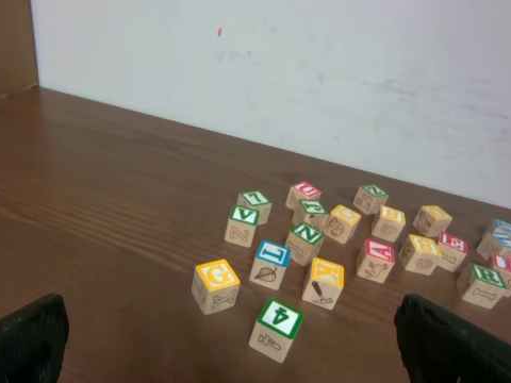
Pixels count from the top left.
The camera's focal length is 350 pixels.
measured fingertip distance to the cube at (273, 255) (m) = 0.235
fingertip offset to the block at (280, 319) (m) = right by 0.040 / down by 0.132 / forward by 0.124
